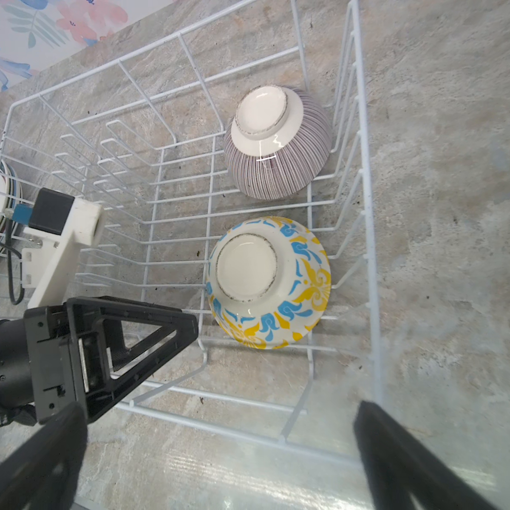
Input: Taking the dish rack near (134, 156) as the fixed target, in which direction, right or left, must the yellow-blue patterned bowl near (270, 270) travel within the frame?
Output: Left
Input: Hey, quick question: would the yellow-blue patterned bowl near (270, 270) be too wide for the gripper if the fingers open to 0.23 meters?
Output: No
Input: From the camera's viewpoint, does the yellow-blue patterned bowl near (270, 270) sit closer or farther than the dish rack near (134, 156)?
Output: Closer
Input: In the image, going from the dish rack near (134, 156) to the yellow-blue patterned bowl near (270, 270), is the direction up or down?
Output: Down
